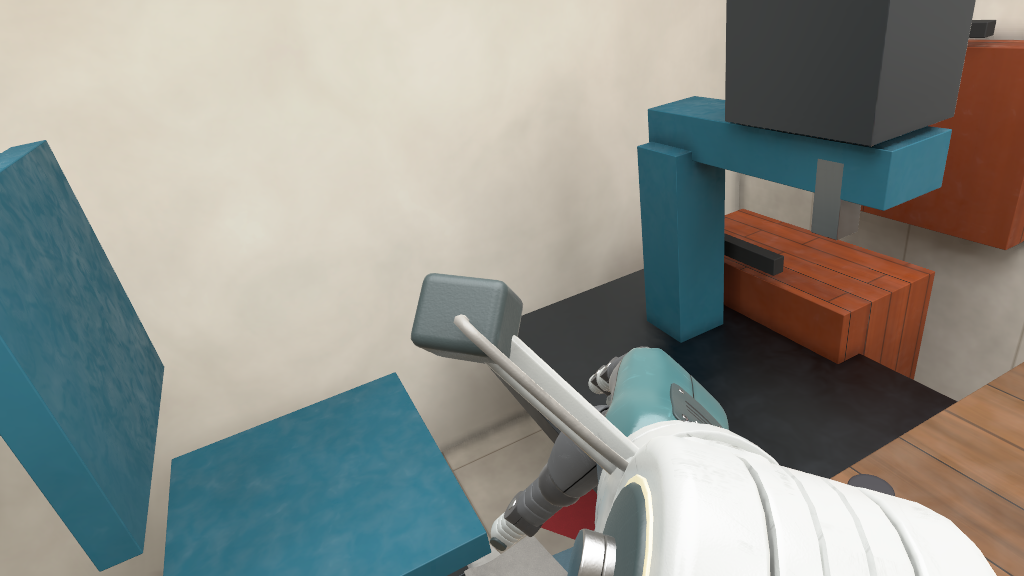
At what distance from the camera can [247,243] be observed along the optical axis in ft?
4.676

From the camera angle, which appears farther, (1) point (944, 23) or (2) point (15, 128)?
(2) point (15, 128)

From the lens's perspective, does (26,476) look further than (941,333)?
No

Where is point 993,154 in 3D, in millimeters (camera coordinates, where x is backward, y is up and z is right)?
(-1261, 285, 1029)

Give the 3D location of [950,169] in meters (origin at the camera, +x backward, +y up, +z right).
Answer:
(-1.349, 0.271, 1.002)

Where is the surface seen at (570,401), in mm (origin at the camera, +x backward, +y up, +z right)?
(-177, -34, 18)

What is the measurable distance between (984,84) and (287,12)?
4.887 feet

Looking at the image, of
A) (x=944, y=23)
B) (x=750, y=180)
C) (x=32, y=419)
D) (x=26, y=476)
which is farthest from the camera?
(x=750, y=180)

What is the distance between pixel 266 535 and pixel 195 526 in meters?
0.154

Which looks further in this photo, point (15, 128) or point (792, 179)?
point (15, 128)

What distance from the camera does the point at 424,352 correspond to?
1754 millimetres

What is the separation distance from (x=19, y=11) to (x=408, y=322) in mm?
1057

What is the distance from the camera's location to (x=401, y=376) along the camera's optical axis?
1749 mm

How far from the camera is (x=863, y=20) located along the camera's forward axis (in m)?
0.775

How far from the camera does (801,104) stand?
2.955 ft

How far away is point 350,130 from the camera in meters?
1.435

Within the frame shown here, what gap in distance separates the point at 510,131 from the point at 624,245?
1.876ft

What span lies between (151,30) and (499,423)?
1.431m

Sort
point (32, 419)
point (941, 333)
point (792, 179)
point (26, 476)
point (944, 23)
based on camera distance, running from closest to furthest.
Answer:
point (32, 419)
point (944, 23)
point (792, 179)
point (26, 476)
point (941, 333)

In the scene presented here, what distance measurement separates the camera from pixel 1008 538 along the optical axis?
61.7 centimetres

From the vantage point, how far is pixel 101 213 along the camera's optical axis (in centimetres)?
127.3

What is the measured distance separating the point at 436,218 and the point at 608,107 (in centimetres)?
60.4

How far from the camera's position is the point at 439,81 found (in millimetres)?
1486
